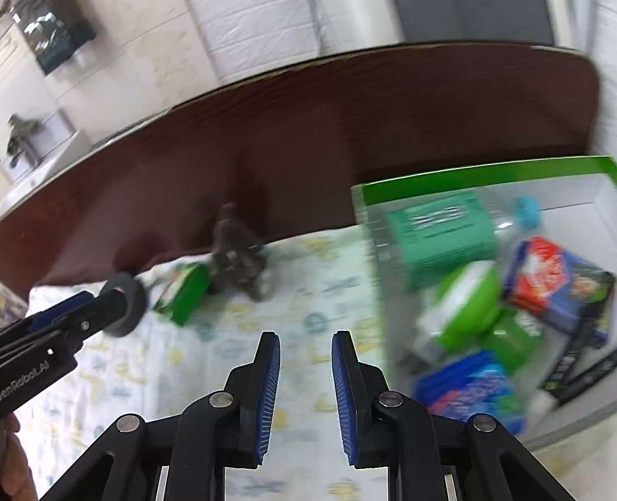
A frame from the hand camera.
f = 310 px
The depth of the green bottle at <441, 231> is 20.2 cm.
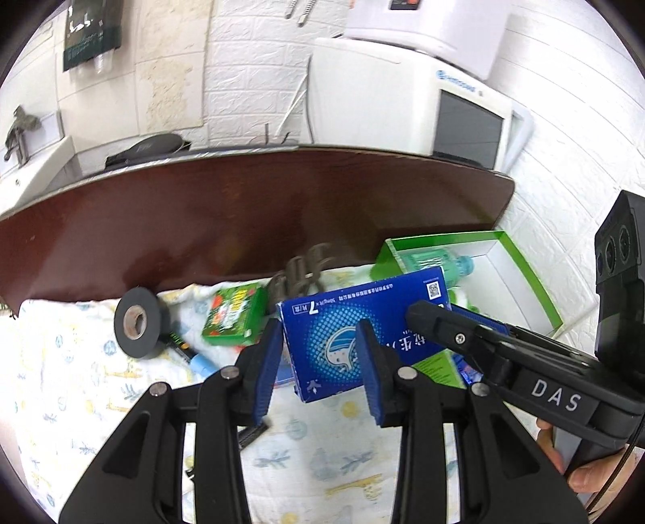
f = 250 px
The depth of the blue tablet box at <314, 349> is 11.7 cm.
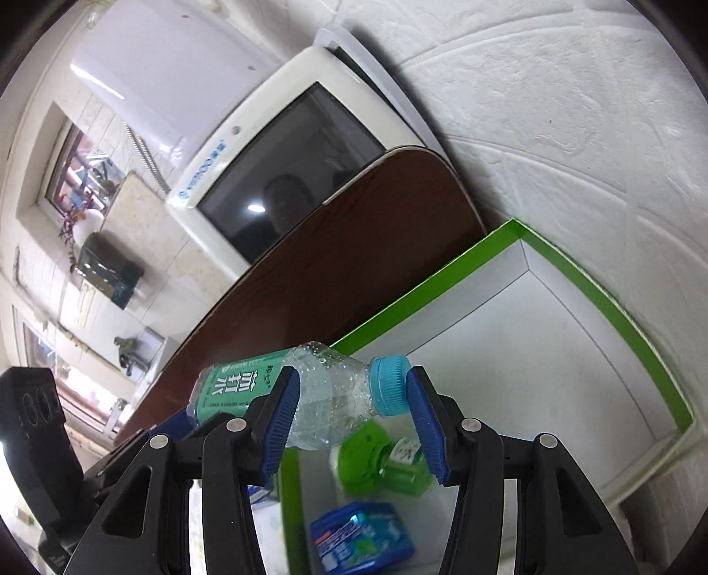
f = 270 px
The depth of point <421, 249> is 20.7 cm.
